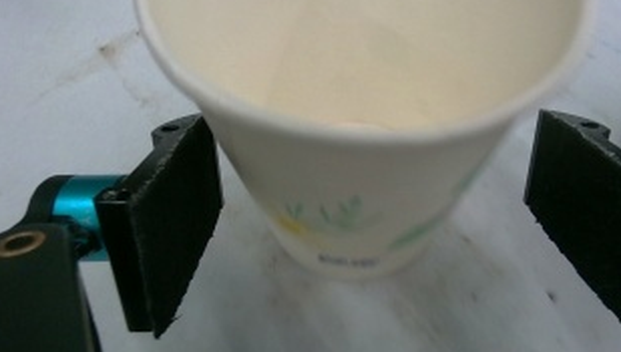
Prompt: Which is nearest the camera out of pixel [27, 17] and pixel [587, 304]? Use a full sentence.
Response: From the camera's viewpoint, the closer of pixel [27, 17] and pixel [587, 304] is pixel [587, 304].

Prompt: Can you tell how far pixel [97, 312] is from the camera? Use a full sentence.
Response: Pixel [97, 312] lies at roughly 12.2cm from the camera.

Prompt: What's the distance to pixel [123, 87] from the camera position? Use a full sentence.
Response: Pixel [123, 87] sits 16.7cm from the camera.

